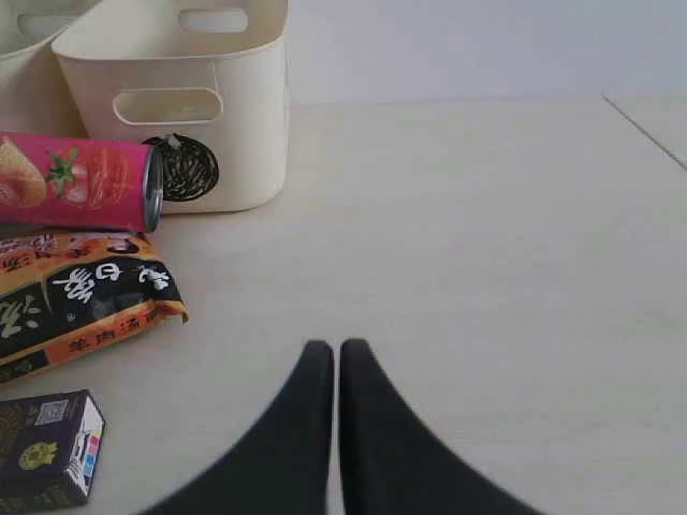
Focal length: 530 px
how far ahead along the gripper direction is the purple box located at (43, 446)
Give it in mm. around 106 mm
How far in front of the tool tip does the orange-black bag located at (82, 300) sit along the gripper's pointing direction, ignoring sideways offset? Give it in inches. around 7.5 in
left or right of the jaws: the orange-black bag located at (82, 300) left
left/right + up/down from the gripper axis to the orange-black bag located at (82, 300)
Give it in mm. 155 mm to the left; 79 mm down
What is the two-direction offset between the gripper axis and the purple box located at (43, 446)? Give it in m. 0.142 m to the left; 0.114 m down
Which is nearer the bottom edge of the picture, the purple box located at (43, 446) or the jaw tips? the purple box located at (43, 446)
